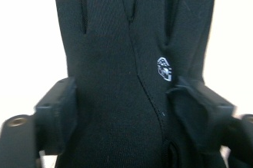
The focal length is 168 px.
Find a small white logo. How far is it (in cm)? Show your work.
Pixel: (165, 69)
Edges: (158, 58), (170, 80)
Size in the image = √((170 − 158)² + (80 − 58)²) = 25 px
Real size ≈ 1.7 cm
Depth = focal length × real size / size in the image = 168 × 1.7 / 25 = 11.4 cm
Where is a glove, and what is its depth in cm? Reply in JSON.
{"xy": [121, 95], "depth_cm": 10.4}
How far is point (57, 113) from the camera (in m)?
0.074
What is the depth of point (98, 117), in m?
0.100
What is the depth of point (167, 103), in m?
0.105
